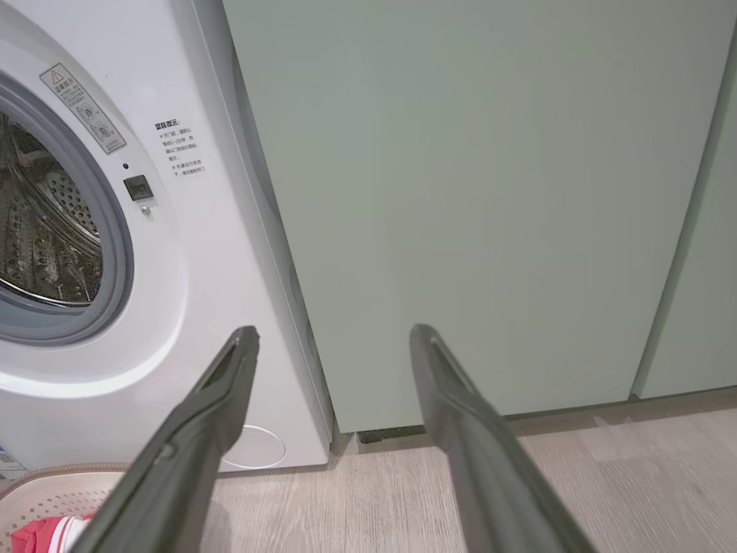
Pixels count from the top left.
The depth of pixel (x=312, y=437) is 0.552 metres.
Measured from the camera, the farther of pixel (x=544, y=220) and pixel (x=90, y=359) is pixel (x=90, y=359).
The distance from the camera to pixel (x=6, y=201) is 0.657 metres.
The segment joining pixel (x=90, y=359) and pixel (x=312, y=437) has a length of 0.340 metres.
